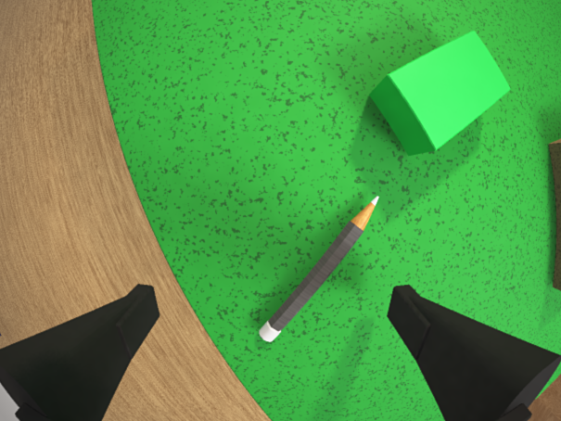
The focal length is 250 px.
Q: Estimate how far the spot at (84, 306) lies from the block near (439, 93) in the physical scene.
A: 158.6 cm
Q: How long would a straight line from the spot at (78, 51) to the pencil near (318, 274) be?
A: 162.4 cm
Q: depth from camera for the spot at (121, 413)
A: 112.2 cm
